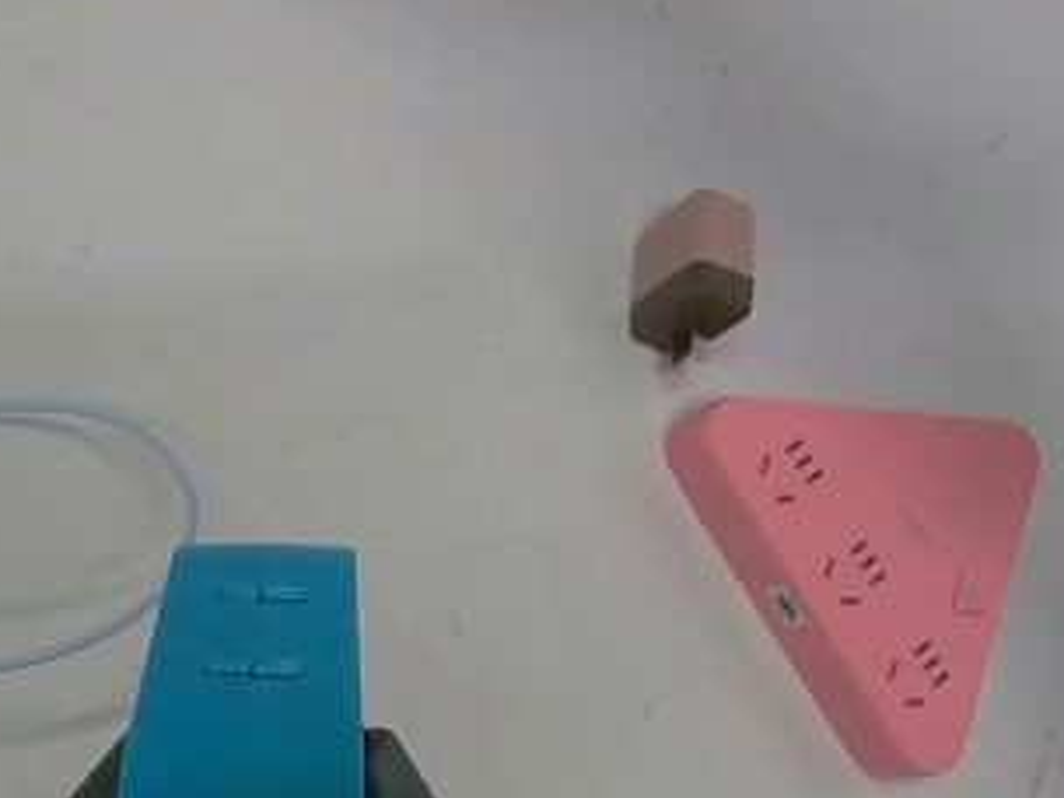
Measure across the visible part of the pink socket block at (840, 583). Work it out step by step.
True size ~ 10.8 cm
Edges: (828, 714), (856, 411)
Apparent size = sqrt((856 - 828)**2 + (714 - 411)**2) = 304 px
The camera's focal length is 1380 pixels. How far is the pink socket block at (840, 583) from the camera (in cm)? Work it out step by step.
Depth = focal length * true size / apparent size = 1380 * 10.8 / 304 = 49.0 cm
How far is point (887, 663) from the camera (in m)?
0.471
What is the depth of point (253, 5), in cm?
46.8
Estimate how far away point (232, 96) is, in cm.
45.7
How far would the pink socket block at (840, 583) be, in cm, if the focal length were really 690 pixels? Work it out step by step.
Depth = focal length * true size / apparent size = 690 * 10.8 / 304 = 24.5 cm
